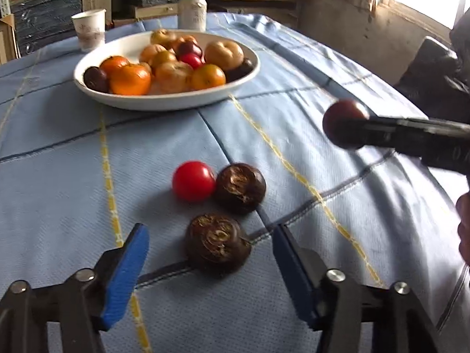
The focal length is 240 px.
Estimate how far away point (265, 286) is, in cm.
13.9
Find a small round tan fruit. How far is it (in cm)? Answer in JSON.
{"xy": [223, 53], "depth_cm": 25.0}
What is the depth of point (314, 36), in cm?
147.6
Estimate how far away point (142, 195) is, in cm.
18.5
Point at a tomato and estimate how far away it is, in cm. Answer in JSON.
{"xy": [194, 179], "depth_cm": 16.9}
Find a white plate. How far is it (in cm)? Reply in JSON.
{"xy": [129, 46], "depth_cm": 36.3}
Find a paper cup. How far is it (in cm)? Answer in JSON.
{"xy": [90, 24], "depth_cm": 37.0}
